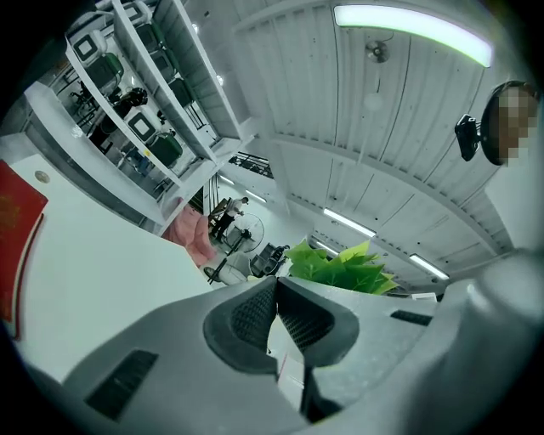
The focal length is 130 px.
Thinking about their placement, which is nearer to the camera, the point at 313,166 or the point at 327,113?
the point at 327,113

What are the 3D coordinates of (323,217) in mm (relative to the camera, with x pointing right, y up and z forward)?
(1513, -116, 3798)

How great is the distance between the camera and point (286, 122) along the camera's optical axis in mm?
1929

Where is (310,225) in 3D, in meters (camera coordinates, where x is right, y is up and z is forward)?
(1.313, -0.412, 4.510)

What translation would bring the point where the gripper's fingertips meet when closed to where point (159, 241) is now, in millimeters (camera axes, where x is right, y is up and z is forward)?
(-533, -73, 354)

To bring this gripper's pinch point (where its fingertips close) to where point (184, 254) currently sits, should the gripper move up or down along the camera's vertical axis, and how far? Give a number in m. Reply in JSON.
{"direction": "down", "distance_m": 0.154}

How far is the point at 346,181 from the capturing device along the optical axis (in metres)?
2.16

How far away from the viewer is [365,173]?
1751 mm

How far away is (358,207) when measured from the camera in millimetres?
2469

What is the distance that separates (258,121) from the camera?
1881mm

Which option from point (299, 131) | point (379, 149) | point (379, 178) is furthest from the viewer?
point (299, 131)

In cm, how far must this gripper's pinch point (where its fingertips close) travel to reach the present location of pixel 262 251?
443.2

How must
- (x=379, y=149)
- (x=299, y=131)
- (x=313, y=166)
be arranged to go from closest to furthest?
(x=379, y=149), (x=299, y=131), (x=313, y=166)

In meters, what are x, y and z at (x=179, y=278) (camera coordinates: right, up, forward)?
(-0.347, -0.237, 0.380)

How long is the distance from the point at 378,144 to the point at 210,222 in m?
4.86

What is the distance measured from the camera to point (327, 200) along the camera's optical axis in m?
3.04

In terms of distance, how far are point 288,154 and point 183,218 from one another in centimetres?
231.0

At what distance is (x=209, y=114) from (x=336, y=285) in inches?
76.81

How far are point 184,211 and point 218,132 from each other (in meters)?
1.18

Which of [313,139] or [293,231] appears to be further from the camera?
[293,231]

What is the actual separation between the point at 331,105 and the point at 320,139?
58.2cm

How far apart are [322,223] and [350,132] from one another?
10.297 ft

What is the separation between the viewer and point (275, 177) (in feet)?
10.24

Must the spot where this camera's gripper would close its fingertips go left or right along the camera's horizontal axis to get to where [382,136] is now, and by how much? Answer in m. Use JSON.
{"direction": "right", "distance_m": 1.333}

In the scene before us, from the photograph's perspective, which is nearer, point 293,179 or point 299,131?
point 299,131

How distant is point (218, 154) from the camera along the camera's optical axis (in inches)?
61.35

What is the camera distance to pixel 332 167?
7.035ft
